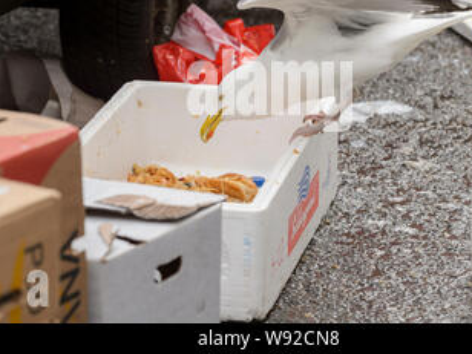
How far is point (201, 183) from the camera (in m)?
2.806
